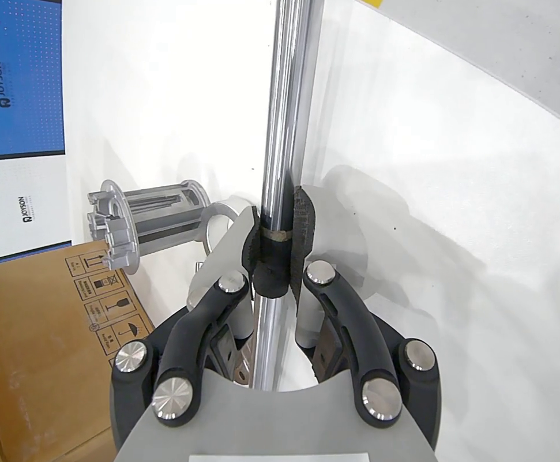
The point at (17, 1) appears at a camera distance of 175.2 centimetres.
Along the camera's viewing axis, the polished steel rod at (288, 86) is 9.7 centimetres out.
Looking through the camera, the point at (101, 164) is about 33.9 centimetres away.
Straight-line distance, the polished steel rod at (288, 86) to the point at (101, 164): 33.1 centimetres.
